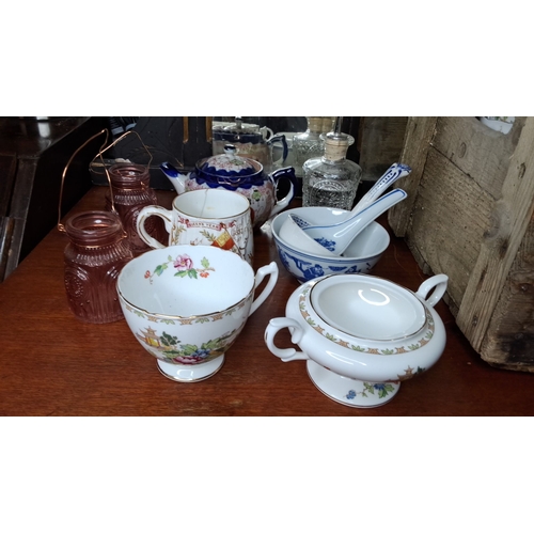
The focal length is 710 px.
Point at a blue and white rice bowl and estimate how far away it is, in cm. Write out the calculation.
Pixel: (326, 263)
Edges: (275, 242), (385, 250)
Apparent span = √((385 − 275)² + (250 − 242)²) = 110 px
True span ≈ 11.8 cm
Distance = focal length × true span / apparent span = 710 × 11.8 / 110 = 76.2 cm
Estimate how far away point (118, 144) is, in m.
0.999
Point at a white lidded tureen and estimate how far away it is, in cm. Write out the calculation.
Pixel: (361, 334)
Edges: (265, 339), (444, 330)
Apparent span = √((444 − 265)² + (339 − 330)²) = 179 px
True span ≈ 16.3 cm
Distance = focal length × true span / apparent span = 710 × 16.3 / 179 = 64.7 cm
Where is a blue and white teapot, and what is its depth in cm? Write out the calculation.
Pixel: (237, 182)
Edges: (160, 165), (294, 194)
Apparent span = √((294 − 160)² + (194 − 165)²) = 137 px
True span ≈ 15.9 cm
Distance = focal length × true span / apparent span = 710 × 15.9 / 137 = 82.4 cm
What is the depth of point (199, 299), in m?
0.722
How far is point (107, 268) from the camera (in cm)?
71.8
